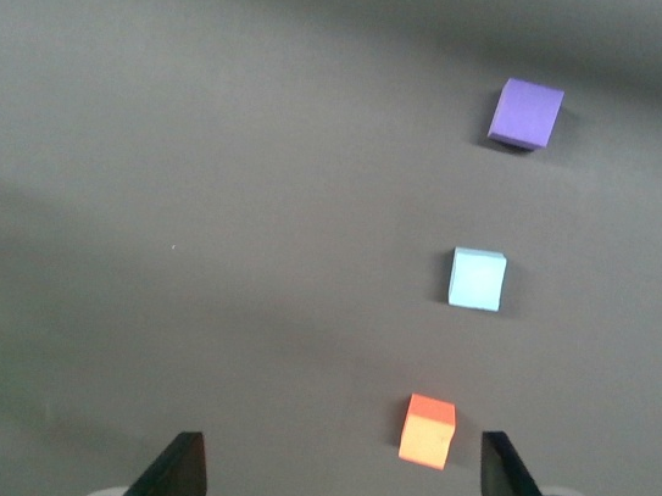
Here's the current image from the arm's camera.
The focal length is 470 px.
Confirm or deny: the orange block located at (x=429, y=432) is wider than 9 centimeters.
no

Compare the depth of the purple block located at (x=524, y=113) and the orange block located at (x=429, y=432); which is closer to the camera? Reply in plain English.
The purple block is in front.

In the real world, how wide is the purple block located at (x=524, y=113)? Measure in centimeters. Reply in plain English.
Looks like 6.5 centimeters.

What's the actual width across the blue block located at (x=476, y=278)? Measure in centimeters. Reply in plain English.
I'd put it at 6.3 centimeters.

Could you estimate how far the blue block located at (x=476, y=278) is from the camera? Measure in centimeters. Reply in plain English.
Approximately 56.7 centimeters.

